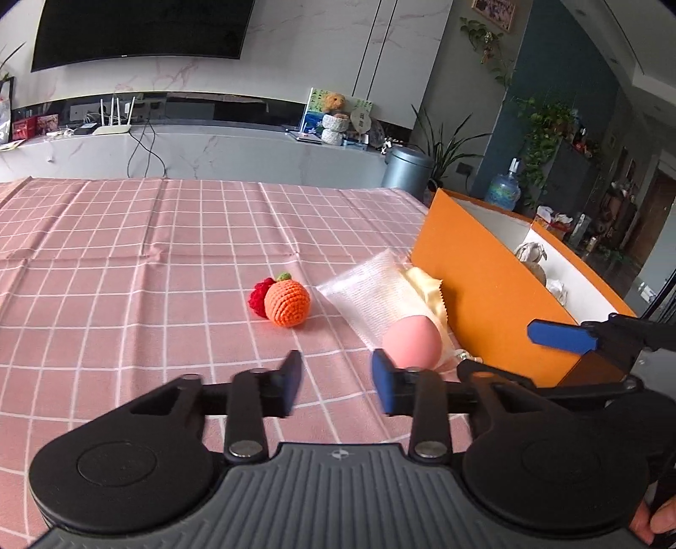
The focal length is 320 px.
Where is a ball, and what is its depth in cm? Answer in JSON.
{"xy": [412, 342], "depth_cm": 25.3}
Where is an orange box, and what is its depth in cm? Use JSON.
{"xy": [485, 287], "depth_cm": 30.1}
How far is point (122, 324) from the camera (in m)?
0.23
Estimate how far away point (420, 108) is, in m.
1.83
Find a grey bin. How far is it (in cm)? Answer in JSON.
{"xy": [407, 168], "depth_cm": 156.7}
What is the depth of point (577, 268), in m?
0.37
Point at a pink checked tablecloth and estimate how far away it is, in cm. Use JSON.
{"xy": [148, 275], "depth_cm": 28.6}
